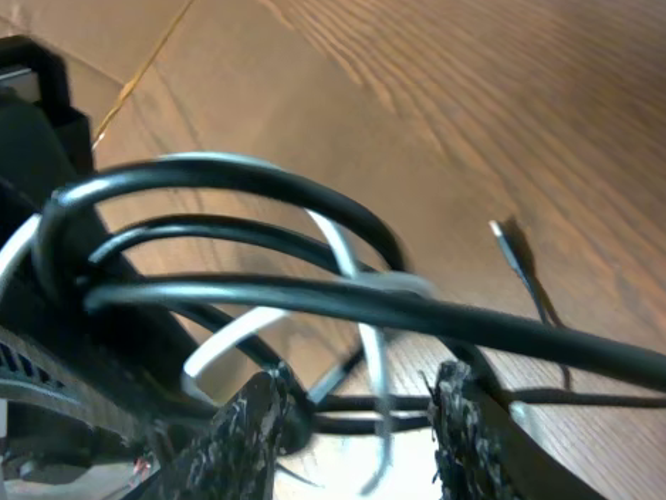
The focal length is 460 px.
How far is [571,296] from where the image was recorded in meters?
0.30

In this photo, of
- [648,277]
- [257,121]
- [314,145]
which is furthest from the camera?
[257,121]

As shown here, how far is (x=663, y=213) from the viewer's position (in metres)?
0.28

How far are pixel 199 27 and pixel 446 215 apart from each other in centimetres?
55.8

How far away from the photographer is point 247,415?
0.07 meters

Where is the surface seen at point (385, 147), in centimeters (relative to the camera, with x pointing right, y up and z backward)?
(5.0, 9.7, -43.1)

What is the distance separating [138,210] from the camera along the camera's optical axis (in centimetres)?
67.8

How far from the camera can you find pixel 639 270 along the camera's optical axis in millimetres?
281

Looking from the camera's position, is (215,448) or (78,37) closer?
(215,448)

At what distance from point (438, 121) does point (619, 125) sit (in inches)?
5.63

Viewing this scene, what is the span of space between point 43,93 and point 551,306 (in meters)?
0.30

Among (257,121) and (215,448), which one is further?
(257,121)

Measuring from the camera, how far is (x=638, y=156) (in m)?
0.30

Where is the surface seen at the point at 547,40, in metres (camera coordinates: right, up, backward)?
(0.171, 0.167, -0.360)

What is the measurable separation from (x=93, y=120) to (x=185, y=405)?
2.808 ft

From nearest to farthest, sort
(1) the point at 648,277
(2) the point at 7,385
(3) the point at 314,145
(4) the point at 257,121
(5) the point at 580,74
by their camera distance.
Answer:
(2) the point at 7,385 → (1) the point at 648,277 → (5) the point at 580,74 → (3) the point at 314,145 → (4) the point at 257,121

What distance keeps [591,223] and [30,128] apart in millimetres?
314

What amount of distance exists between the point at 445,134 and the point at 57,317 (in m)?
0.35

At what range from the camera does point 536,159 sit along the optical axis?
1.116ft

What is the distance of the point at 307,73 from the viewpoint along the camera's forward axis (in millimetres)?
530

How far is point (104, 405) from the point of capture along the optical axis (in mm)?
103

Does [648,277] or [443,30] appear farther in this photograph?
[443,30]

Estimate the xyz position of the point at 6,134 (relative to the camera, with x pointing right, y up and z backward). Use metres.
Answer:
(-0.077, 0.027, -0.109)
